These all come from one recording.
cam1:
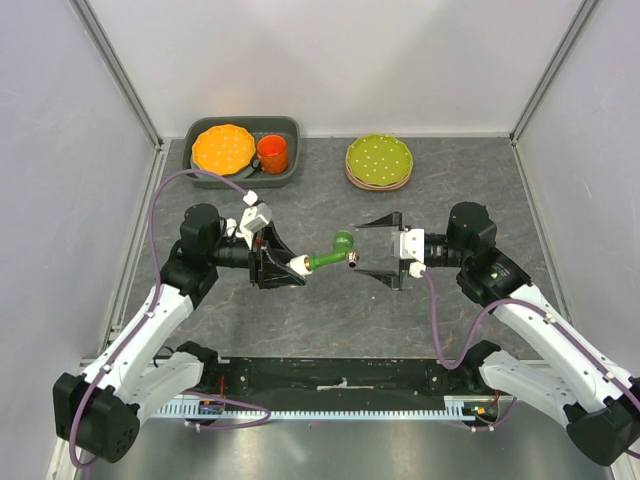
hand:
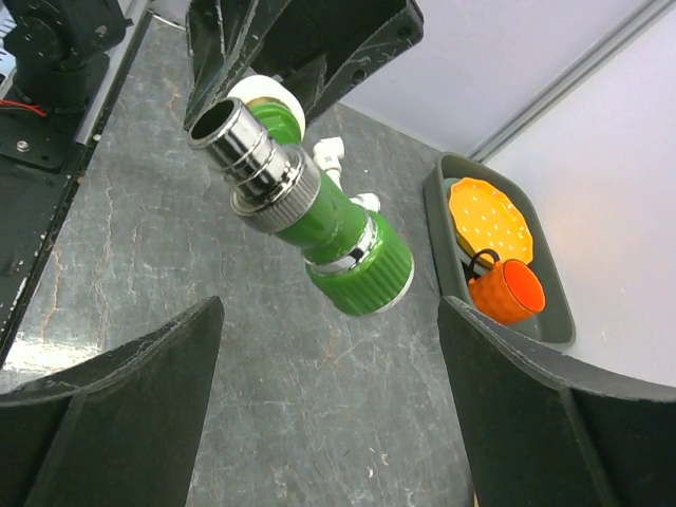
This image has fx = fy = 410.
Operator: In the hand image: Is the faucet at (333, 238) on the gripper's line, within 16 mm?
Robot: No
